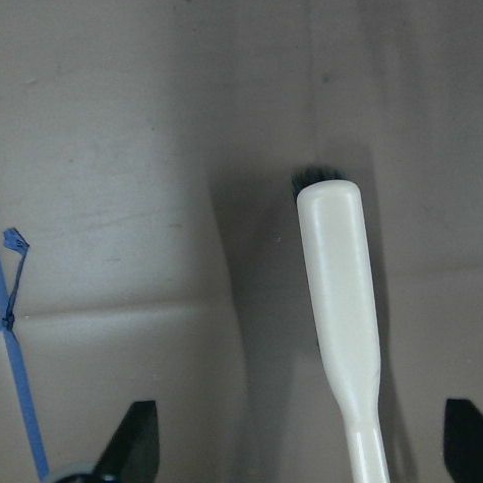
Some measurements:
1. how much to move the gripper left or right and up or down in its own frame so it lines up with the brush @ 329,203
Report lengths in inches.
Move 0.9 in right and 2.6 in up.
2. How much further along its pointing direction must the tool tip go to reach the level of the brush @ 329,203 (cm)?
I'd say 12.1 cm.
